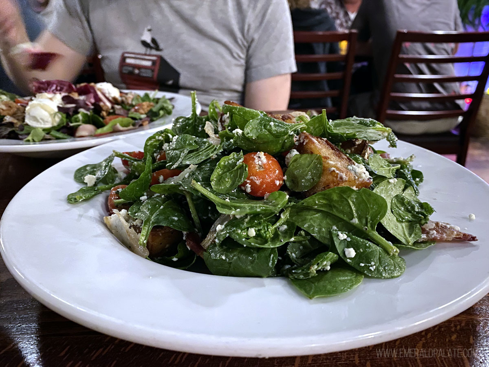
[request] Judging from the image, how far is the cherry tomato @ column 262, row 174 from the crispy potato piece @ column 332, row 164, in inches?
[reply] 1.7 inches
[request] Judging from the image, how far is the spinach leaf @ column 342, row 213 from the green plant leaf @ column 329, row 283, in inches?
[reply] 1.9 inches
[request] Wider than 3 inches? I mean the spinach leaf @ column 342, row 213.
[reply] no
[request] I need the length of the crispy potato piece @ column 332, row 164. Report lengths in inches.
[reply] 1.9 inches
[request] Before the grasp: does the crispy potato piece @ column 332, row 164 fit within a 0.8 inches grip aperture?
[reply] no
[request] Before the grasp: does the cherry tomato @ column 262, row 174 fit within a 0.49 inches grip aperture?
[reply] no
